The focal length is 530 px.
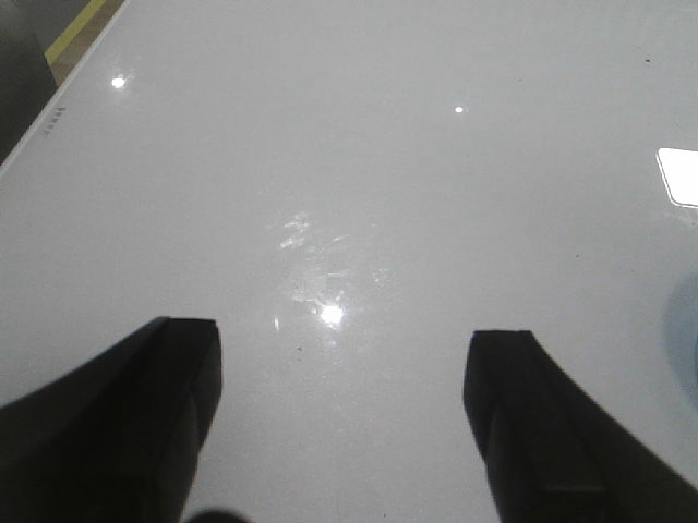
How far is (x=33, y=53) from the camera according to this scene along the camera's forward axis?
678 mm

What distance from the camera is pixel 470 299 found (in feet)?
1.33

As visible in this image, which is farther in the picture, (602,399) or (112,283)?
(112,283)

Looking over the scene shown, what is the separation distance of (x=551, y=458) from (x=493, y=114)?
0.51m

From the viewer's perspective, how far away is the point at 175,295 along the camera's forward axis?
0.40 m

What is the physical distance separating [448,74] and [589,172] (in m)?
0.19

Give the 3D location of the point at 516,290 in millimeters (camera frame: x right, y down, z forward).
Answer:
(128, 41, 412)

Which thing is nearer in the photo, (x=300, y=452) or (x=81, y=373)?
(x=81, y=373)

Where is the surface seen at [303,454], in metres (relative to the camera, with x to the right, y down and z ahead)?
(-0.028, 0.134, 0.331)

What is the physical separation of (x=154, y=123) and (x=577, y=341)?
1.371 feet

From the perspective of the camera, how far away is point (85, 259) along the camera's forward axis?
415mm

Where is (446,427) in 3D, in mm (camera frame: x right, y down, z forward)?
(62, 122, 344)

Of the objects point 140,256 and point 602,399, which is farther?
point 140,256

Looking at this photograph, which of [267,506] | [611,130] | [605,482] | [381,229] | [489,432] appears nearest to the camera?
[605,482]

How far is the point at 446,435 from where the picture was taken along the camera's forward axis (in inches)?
13.43

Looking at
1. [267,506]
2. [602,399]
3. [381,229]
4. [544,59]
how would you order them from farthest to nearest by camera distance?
[544,59]
[381,229]
[602,399]
[267,506]

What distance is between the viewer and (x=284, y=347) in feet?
1.23

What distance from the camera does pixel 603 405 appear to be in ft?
1.17

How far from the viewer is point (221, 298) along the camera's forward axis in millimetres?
398

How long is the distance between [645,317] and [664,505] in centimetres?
38.0

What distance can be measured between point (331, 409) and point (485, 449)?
26.6 centimetres

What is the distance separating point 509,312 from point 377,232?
0.397ft

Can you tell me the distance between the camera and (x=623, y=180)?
0.49 m
